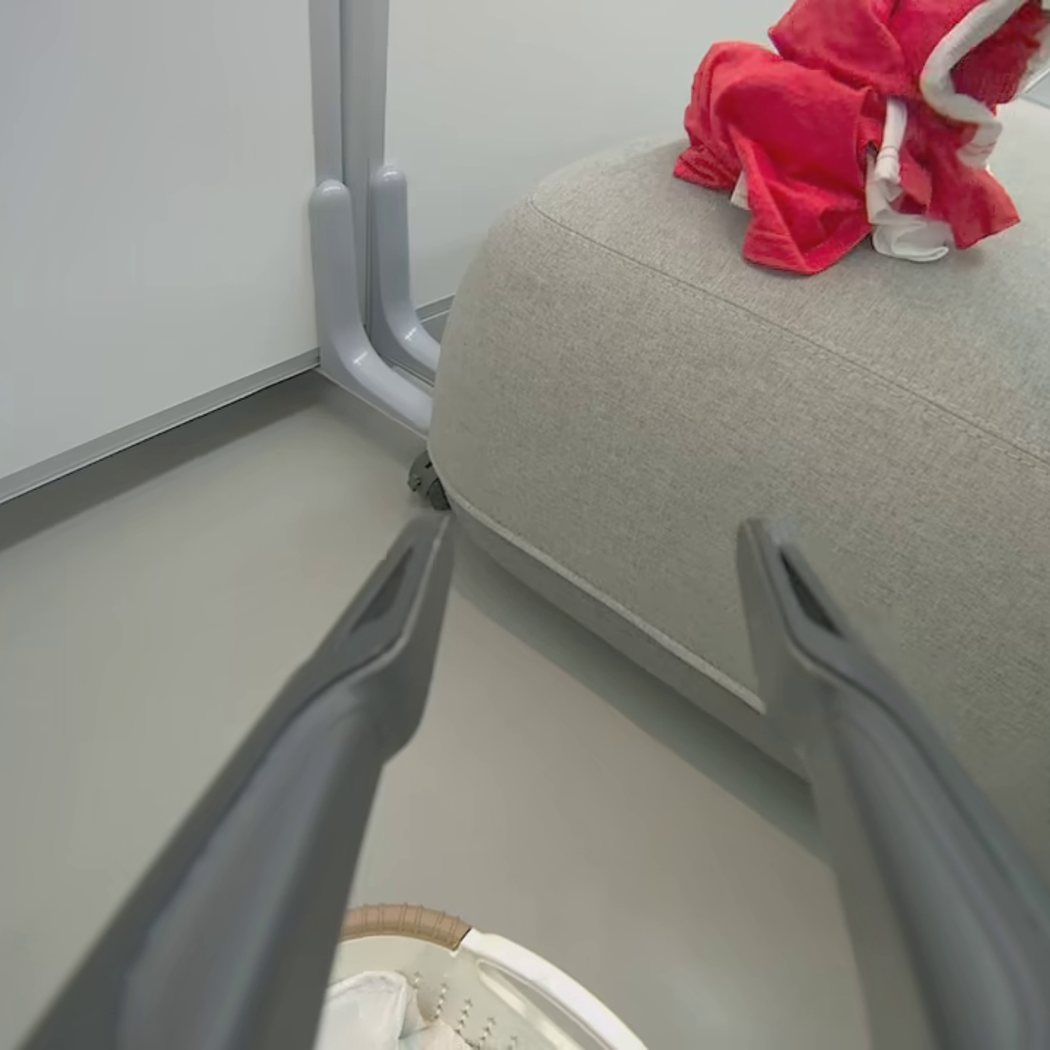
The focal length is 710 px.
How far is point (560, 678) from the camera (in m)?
0.565
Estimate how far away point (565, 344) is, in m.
0.415
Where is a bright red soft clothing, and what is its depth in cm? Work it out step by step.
Location: (836, 159)
Edge pixels: (689, 137), (998, 137)
Size in the image = 998 - 689 = 309 px
True size ~ 16.5 cm
Depth = focal length * true size / size in the image = 710 * 16.5 / 309 = 37.9 cm
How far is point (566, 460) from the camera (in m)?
0.442
